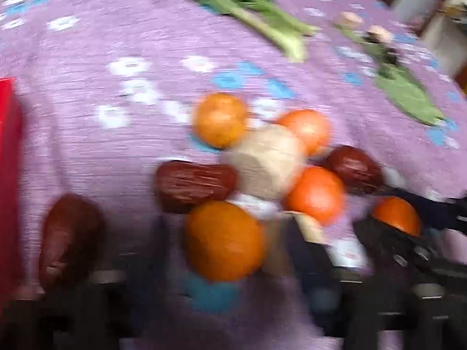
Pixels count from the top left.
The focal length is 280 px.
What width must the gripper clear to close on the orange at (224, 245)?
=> 3.4 centimeters
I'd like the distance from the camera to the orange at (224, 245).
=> 10.4 centimeters
